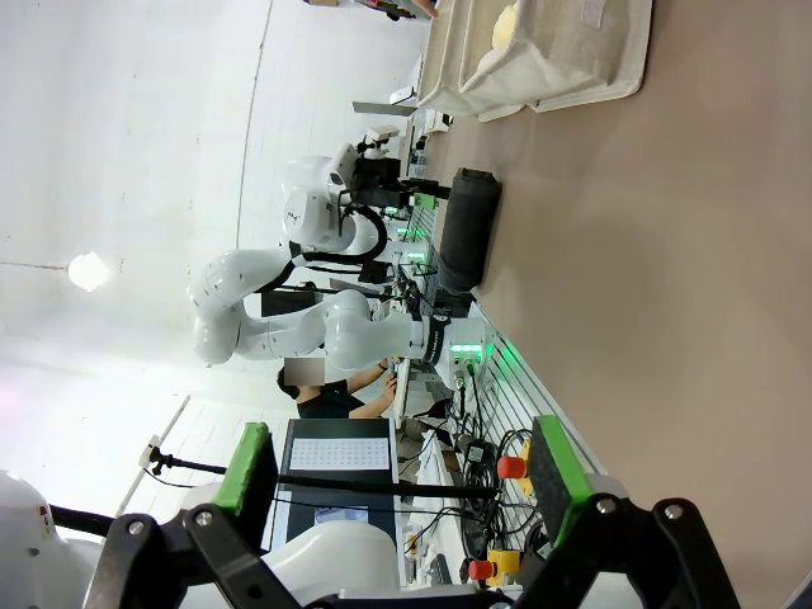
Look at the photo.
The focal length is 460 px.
Operator: Give me the width of the dark grey towel at pixel (466, 227), please. Report lengths in mm.
Robot: 80 mm.
Operator: For the basket at pixel (577, 57) and the dark grey towel at pixel (466, 227), which is farther from the camera?
Robot: The dark grey towel.
Operator: How long does the dark grey towel at pixel (466, 227) measure from end to end? Report lengths in mm.
Robot: 215 mm.
